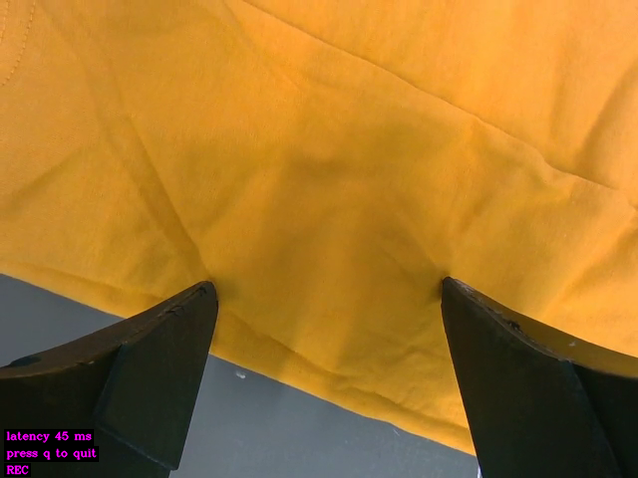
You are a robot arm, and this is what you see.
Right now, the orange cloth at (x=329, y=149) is 5 centimeters from the gripper tips.
